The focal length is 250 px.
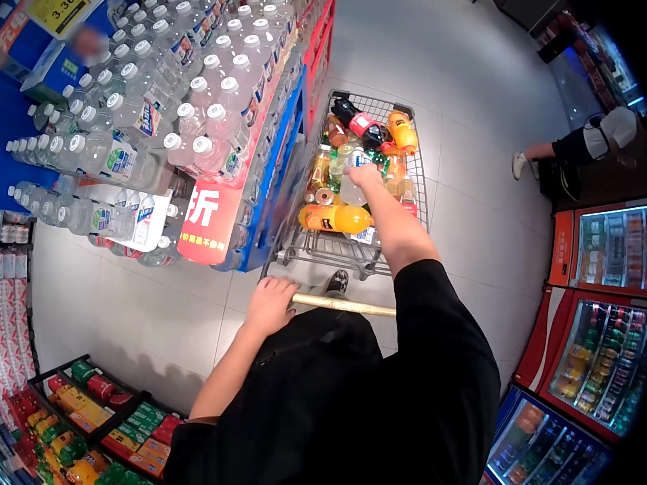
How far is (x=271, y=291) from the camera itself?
555mm

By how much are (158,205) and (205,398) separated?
455 millimetres

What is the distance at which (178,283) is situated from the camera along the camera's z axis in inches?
53.73

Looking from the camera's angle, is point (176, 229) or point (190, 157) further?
point (176, 229)

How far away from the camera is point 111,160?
0.952 ft

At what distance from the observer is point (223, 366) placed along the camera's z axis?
423 millimetres

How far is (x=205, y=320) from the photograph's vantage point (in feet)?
4.623

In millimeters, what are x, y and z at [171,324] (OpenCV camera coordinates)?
(-1014, 557, 1382)

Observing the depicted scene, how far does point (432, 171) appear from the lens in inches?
63.47

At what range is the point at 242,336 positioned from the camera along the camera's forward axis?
474mm

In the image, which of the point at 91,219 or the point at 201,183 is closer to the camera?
the point at 91,219

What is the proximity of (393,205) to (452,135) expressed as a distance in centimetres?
159.0

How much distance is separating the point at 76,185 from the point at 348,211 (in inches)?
35.51

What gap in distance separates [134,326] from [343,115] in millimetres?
1953

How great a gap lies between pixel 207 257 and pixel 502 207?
217.0 centimetres

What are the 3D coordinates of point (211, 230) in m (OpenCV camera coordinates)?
(-0.259, -0.029, 0.535)

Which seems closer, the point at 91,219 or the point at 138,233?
the point at 91,219

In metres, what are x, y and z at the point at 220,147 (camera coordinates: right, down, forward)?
(-0.185, -0.177, 0.404)

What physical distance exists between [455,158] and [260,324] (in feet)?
5.880

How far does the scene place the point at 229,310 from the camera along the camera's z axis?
4.935 ft

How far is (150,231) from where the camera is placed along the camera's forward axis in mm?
495
